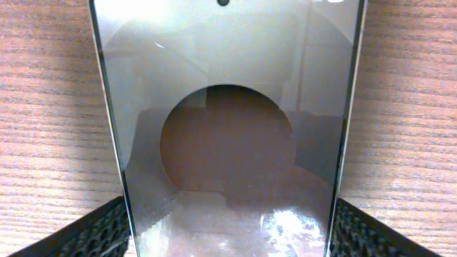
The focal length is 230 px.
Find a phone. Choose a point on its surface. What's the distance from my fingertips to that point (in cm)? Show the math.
Where the fingertips would meet: pixel (227, 210), depth ≈ 9.5 cm
Phone: pixel (229, 72), depth ≈ 7.0 cm
Forward = object depth − fingertip depth = 7.0 − 9.5 = -2.5 cm
Right of the fingertips ≈ 0.1 cm
Down from the fingertips ≈ -5.1 cm
Total distance = √(forward² + right² + down²) = √((-2.5)² + 0.1² + (-5.1)²) = 5.7 cm
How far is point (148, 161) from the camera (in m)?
0.08
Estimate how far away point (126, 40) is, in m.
0.07
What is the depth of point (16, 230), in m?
0.10
